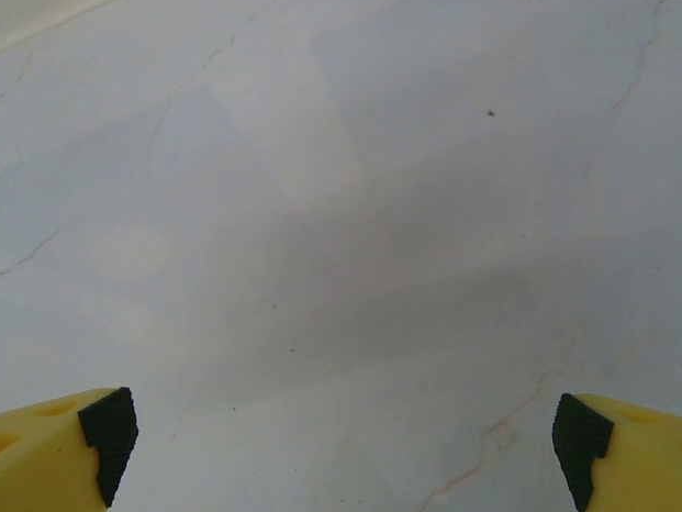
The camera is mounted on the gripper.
Operator: Tell me which of the point at x=130, y=26 and the point at x=588, y=337 sits nearer to the lens.
Robot: the point at x=588, y=337
Operator: I'd like the distance from the camera to the point at x=133, y=118. Round it. Spell it out.
Robot: twenty-eight centimetres
Operator: Compare the point at x=52, y=151 with the point at x=165, y=463: which one is closer to the camera?
Robot: the point at x=165, y=463
Operator: Need to know the nearer one: the point at x=192, y=468 or the point at x=480, y=128.
Robot: the point at x=192, y=468
Operator: Not the pixel distance, the real one: how far is the point at x=130, y=26 from the point at x=165, y=463? Round it. Spell it out.
Robot: thirty-one centimetres
Operator: Please estimate how far the point at x=192, y=468 lies from the point at x=133, y=118. Round it. Spell it out.
Robot: twenty-two centimetres
